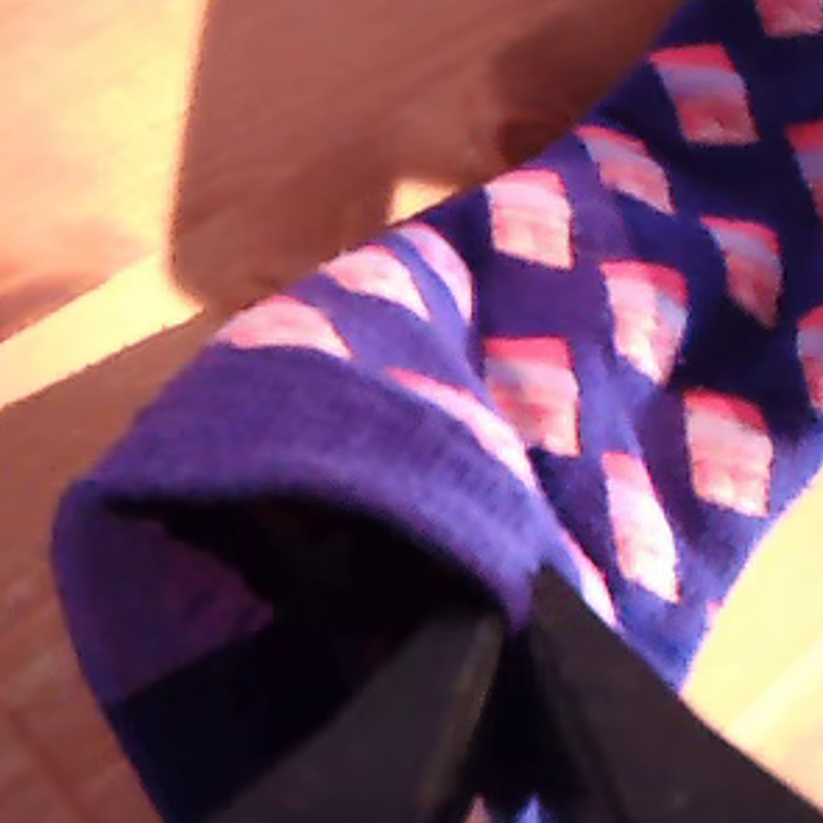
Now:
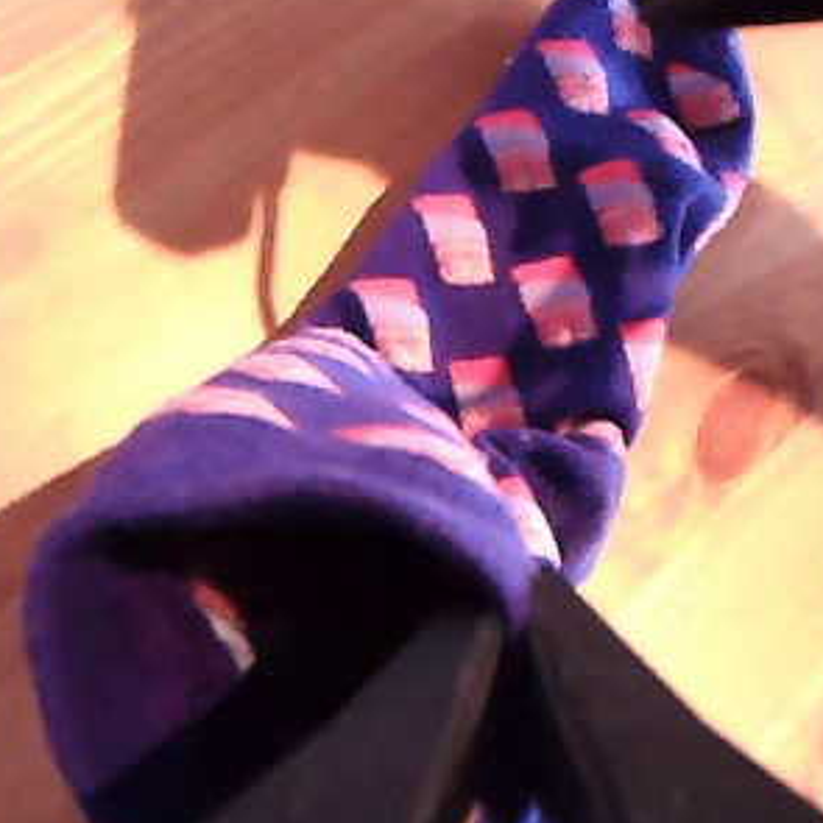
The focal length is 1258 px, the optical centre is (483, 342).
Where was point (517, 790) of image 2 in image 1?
on the gripper
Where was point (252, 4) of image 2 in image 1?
out of view
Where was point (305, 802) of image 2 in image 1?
on the gripper
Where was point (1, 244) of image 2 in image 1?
out of view
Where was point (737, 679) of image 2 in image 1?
out of view
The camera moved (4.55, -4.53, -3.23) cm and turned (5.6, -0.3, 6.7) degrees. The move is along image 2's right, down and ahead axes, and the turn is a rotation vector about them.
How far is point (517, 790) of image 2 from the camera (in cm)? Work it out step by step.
Match in image 1: it moves with the camera, so can't triangulate
Depth by eye ≈ 11.7 cm
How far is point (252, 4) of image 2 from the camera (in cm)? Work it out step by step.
Match in image 1: out of view, so can't triangulate
Depth by eye ≈ 31.9 cm
